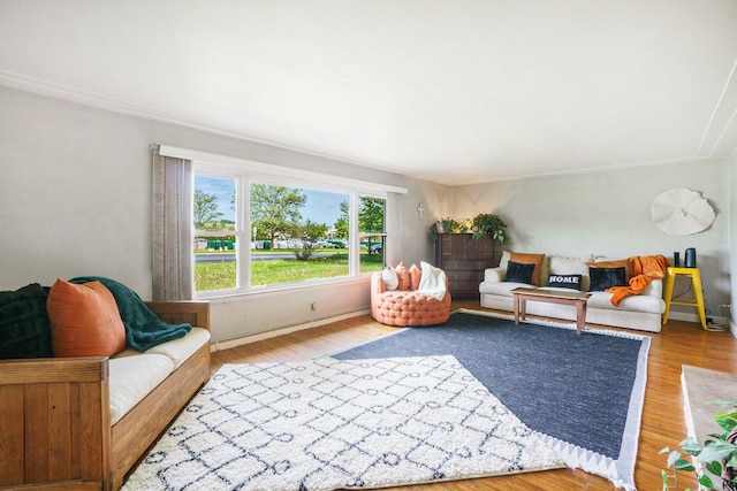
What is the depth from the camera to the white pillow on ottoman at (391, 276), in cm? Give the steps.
Opposite edges: (386, 265), (394, 290)
Real size across the view ~ 40.3 cm
Size in pixels = sqrt((394 - 386)**2 + (290 - 265)**2) = 26 px
Focal length ~ 340 px
Depth = focal length * real size / size in pixels = 340 * 40.3 / 26 = 527.0 cm
